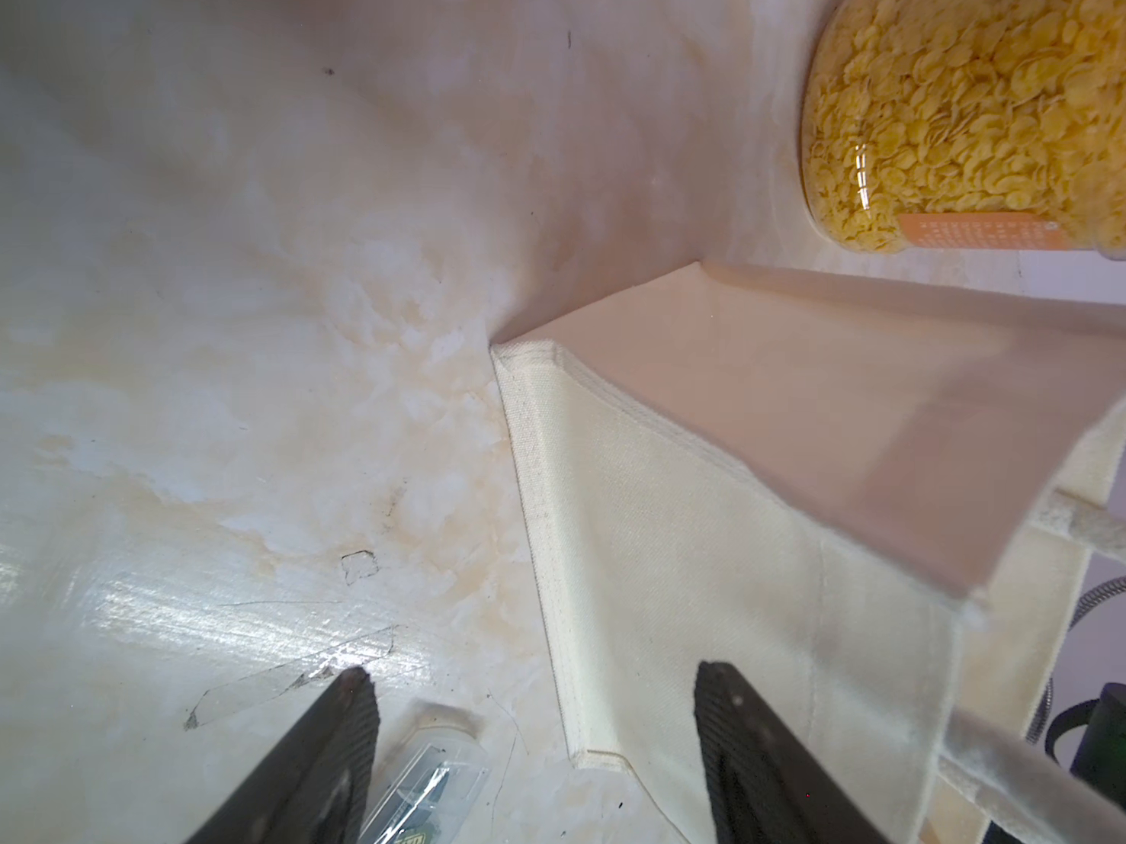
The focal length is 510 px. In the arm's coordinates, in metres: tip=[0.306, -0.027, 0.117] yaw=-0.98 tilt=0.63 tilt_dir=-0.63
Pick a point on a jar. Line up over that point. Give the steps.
Jar: pixel (1024, 111)
Spot straight below the gripper: (357, 501)
Error right in the picture ≈ 0.246 m
Error up in the picture ≈ 0.128 m
Picture right, in the arm's axes = (cos(yaw), sin(yaw)) = (cos(-0.98), sin(-0.98)) = (0.557, -0.830)
Picture up, in the arm's axes = (-sin(yaw), cos(yaw)) = (0.830, 0.557)
Move = error right * picture right + error up * picture up = 0.246 * (0.557, -0.830) + 0.128 * (0.830, 0.557) = (0.243, -0.133) m
New position = tip + move = (0.306, -0.027) + (0.243, -0.133) = (0.549, -0.160) m
Length of the move = sqrt(0.243^2 + (-0.133)^2) = 0.277 m
Lined up to begin with (within 0.02 m)? 0.277 >= 0.02, so no
